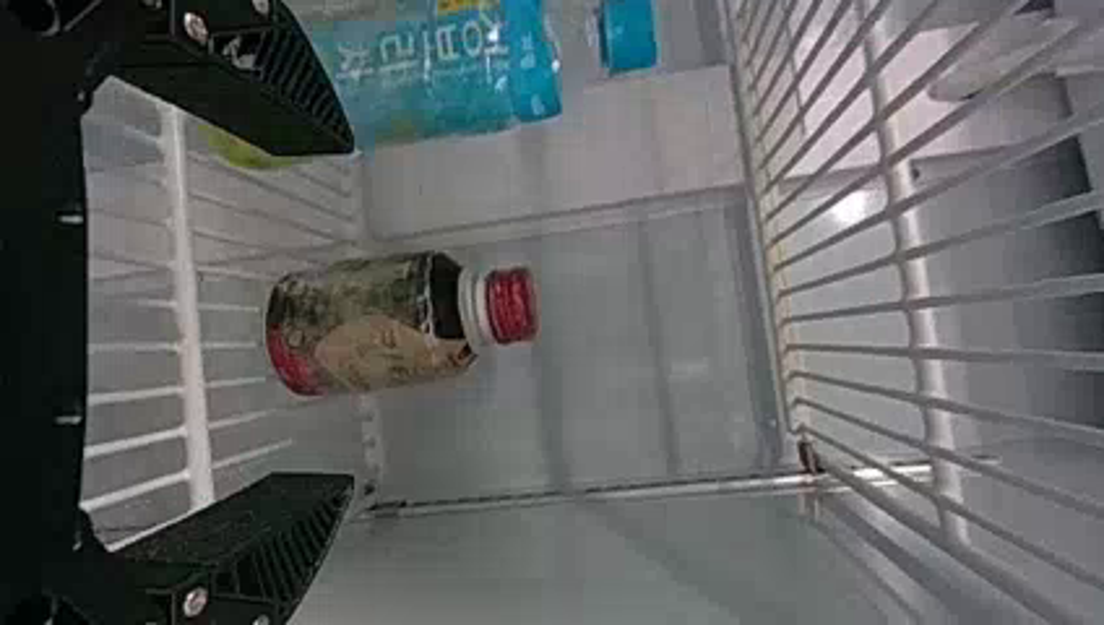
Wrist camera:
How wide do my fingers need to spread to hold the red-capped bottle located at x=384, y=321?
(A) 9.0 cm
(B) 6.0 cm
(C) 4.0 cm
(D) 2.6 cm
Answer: (B) 6.0 cm
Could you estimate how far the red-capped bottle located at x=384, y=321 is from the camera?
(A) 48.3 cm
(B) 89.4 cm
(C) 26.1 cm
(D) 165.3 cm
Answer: (C) 26.1 cm
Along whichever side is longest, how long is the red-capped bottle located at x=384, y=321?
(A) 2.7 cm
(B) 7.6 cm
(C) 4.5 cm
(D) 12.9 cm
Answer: (D) 12.9 cm
